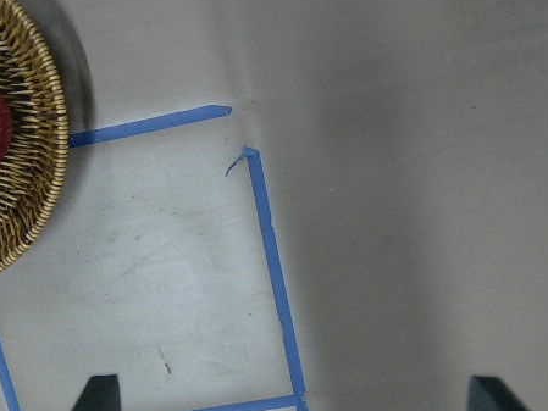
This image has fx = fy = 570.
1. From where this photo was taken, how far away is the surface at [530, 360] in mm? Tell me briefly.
Depth: 440 mm.
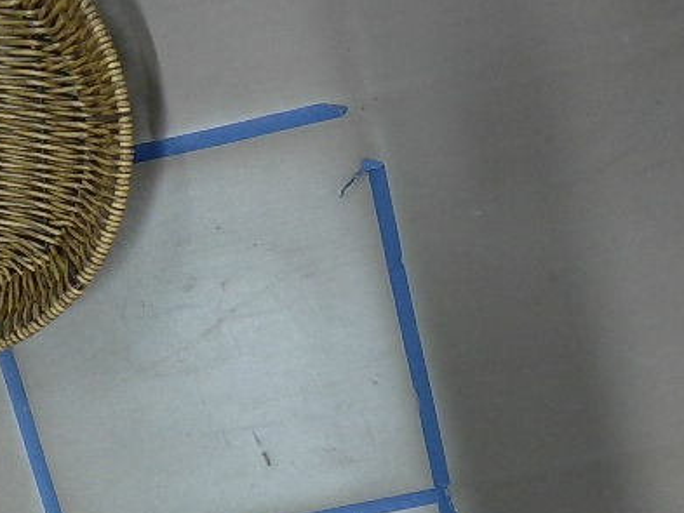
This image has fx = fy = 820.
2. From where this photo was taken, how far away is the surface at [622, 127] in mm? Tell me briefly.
Depth: 433 mm.
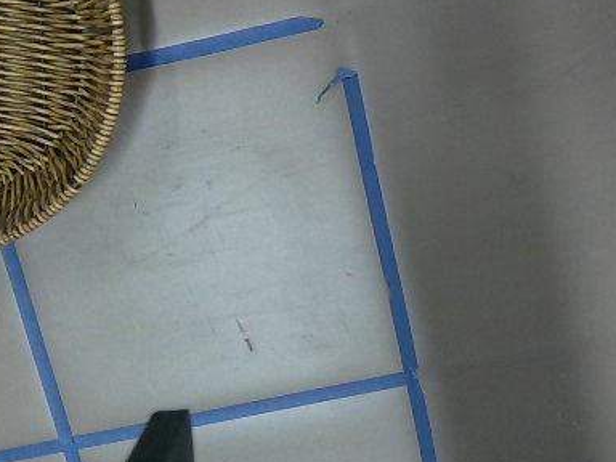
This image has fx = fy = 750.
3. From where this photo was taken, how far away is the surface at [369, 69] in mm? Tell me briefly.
Depth: 435 mm.
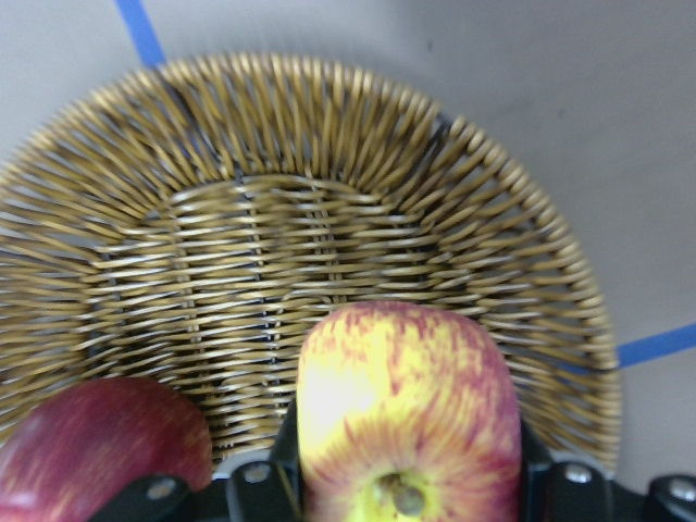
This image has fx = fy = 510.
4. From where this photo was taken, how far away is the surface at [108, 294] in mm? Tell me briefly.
Depth: 207 mm.
